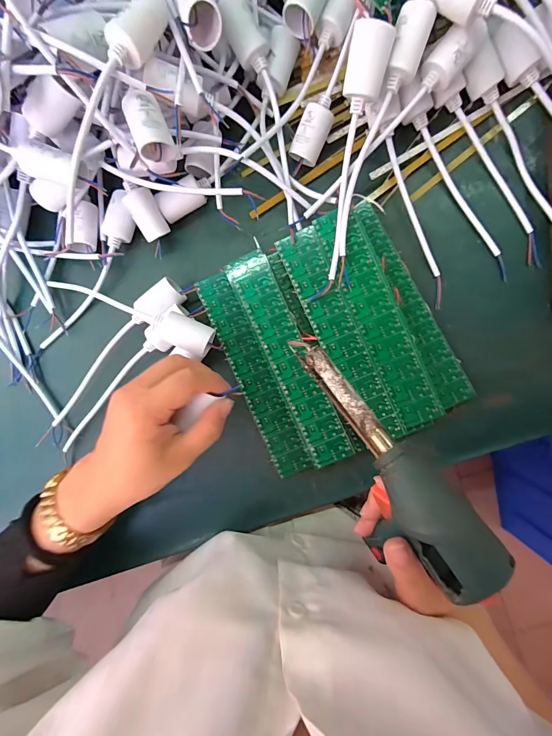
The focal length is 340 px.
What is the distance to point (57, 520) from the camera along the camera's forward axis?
0.819 feet

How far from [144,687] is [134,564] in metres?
0.165

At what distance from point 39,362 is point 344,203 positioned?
34.5 cm

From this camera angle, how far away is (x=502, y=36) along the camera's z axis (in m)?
0.287

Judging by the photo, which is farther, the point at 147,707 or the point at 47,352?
the point at 47,352

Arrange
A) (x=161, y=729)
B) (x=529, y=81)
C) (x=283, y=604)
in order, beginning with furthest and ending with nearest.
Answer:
(x=529, y=81)
(x=283, y=604)
(x=161, y=729)

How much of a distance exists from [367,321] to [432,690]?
0.249 m

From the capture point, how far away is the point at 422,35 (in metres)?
0.260

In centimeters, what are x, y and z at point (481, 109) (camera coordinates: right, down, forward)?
(19.1, -24.1, 31.7)

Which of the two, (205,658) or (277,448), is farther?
(277,448)

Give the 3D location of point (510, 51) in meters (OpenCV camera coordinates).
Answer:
(0.199, -0.268, 0.289)

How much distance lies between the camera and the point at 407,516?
0.659 feet

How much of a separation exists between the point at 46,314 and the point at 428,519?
38.9 cm

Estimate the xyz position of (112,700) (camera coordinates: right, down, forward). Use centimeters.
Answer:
(-9.0, 18.3, 18.8)

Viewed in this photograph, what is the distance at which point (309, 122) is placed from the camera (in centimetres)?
30.6

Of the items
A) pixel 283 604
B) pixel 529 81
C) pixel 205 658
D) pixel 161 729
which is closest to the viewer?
pixel 161 729

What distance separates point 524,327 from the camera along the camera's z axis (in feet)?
1.091

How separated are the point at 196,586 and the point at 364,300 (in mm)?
264

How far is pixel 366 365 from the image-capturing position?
1.010ft

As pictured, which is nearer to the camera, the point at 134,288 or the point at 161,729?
the point at 161,729

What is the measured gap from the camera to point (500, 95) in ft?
1.033

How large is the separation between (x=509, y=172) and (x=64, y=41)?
378mm

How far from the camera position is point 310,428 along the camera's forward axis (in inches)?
12.20
